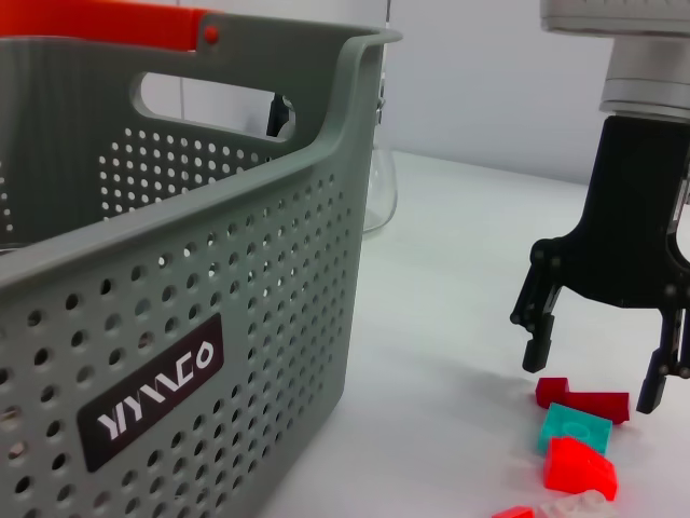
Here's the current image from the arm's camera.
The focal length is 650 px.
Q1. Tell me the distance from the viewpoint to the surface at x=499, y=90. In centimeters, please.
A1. 80.9

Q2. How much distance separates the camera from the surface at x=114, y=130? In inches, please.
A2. 16.0

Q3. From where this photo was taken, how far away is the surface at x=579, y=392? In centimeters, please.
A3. 38.7

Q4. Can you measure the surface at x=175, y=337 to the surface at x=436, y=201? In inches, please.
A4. 21.0

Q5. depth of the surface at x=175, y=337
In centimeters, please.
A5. 19.3

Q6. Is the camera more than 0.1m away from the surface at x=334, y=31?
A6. yes

